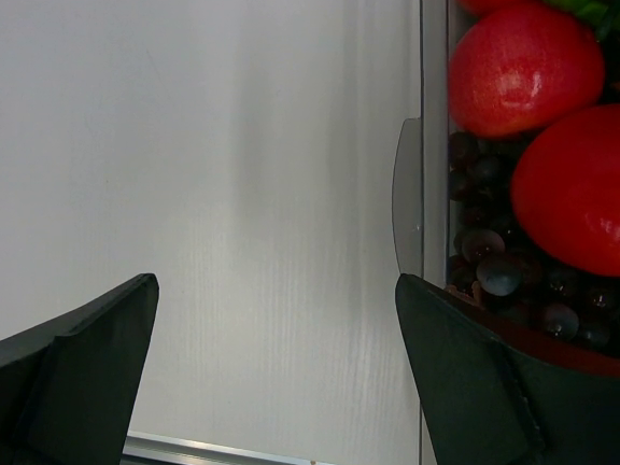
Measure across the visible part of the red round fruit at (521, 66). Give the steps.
Actual size ≈ 6.7 cm
Endpoints: (508, 6), (536, 127)
Size in the image = sqrt((536 - 508)^2 + (127 - 6)^2) = 124 px
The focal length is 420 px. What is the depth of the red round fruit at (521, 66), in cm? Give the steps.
Depth = focal length * actual size / size in the image = 420 * 6.7 / 124 = 22.7 cm
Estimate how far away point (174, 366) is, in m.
0.351
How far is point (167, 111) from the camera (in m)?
0.335
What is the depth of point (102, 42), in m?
0.342
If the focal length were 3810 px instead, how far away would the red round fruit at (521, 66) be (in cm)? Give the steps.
Depth = focal length * actual size / size in the image = 3810 * 6.7 / 124 = 205.9 cm
